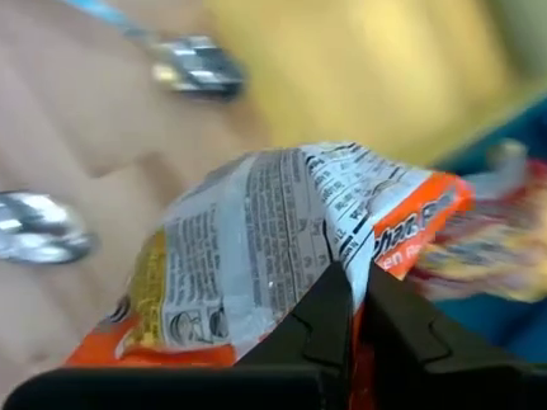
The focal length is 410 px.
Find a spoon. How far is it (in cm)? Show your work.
Position in the image: (28, 229)
Edges: (3, 259), (8, 191)
Size in the image = √((8 − 3)² + (259 − 191)²) = 68 px
Physical size ≈ 3.8 cm
Distance = focal length × physical size / size in the image = 410 × 3.8 / 68 = 22.9 cm
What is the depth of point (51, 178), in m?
0.240
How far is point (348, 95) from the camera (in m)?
0.319
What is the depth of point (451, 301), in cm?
35.2
